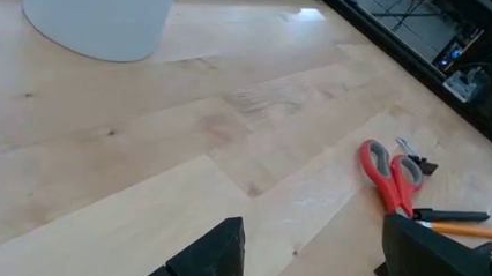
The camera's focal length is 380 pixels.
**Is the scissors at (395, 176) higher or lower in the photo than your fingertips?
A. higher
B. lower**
A

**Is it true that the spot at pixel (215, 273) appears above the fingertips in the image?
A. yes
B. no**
B

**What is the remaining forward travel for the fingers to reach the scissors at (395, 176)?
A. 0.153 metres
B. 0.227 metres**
B

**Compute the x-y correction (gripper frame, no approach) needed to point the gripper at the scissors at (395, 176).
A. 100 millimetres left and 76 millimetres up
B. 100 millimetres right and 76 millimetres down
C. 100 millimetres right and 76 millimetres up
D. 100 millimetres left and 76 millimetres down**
B

